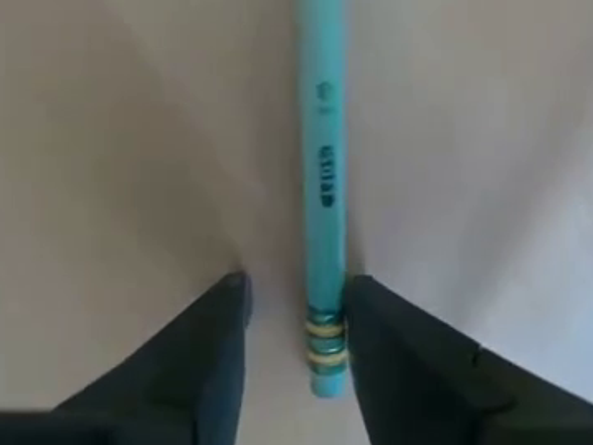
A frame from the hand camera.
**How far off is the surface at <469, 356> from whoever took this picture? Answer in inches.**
Estimated at 2.8 inches.

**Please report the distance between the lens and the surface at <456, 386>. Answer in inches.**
The camera is 2.5 inches from the surface at <456, 386>.

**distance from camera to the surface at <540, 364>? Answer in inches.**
Close to 4.4 inches.

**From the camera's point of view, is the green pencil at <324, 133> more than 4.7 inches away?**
nope

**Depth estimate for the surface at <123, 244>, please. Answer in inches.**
3.6 inches.

